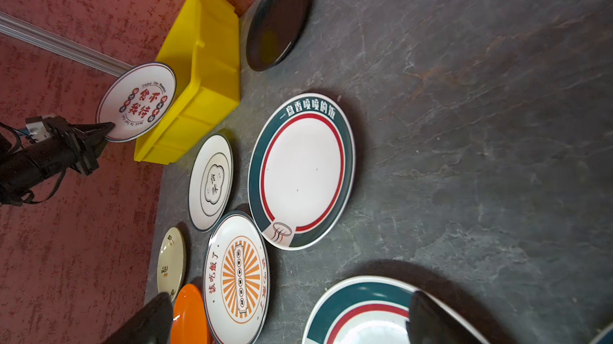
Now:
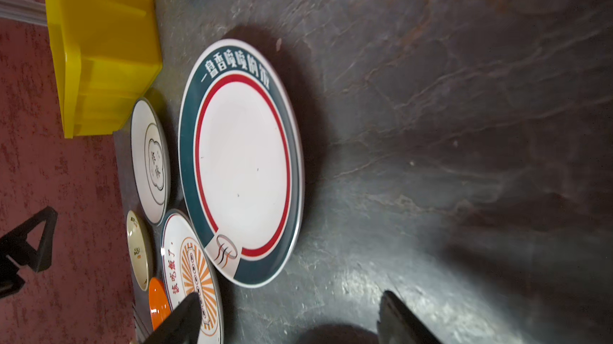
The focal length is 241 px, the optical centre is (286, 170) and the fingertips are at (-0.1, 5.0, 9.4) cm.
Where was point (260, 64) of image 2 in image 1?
[330, 105]
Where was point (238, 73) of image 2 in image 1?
[310, 112]
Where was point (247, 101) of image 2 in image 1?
[313, 129]
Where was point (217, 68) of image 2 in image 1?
[295, 110]
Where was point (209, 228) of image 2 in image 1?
[267, 219]
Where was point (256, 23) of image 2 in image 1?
[324, 88]
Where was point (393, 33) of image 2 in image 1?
[406, 92]
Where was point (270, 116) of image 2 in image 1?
[331, 135]
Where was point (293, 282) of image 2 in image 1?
[337, 244]
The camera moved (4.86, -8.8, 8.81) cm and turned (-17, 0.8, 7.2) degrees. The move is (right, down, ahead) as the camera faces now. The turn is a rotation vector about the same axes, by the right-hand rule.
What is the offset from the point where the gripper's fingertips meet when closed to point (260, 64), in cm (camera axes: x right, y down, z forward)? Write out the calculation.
Match in image 1: (330, 105)
Lens distortion: small
Without the rotation = (330, 105) rotated by (17, -0.8, -7.2) degrees = (318, 13)
Parallax in x = 318 - 260 = 58 px
Pixels from centre = 318 - 286 = 32 px
Depth = (focal length * move right - pixels from centre * move ahead) / parallax = (241 * 4.86 - 32 * 8.81) / 58 = (1171.26 - 281.92) / 58 = 889.34 / 58 = 15.3 cm
Right of the camera ~ -1.7 cm
Down from the camera ~ -6.3 cm
Offset = (right, down, depth) - fingertips = (-1.7, -6.3, 15.3) - (-0.1, 5.0, 9.4) = (-1.6, -11.3, 5.9) cm
Between the fingers? no
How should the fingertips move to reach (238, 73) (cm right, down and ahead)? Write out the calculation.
Match in image 1: (310, 112)
Lens distortion: small
Without the rotation = (310, 112) rotated by (17, -0.8, -7.2) degrees = (296, 25)
Parallax in x = 296 - 238 = 58 px
Pixels from centre = 296 - 286 = 10 px
Depth = (focal length * move right - pixels from centre * move ahead) / parallax = (241 * 4.86 - 10 * 8.81) / 58 = (1171.26 - 88.1) / 58 = 1083.16 / 58 = 18.7 cm
Right of the camera ~ -3.7 cm
Down from the camera ~ -7.1 cm
Offset = (right, down, depth) - fingertips = (-3.7, -7.1, 18.7) - (-0.1, 5.0, 9.4) = (-3.6, -12.1, 9.3) cm
Between the fingers? no
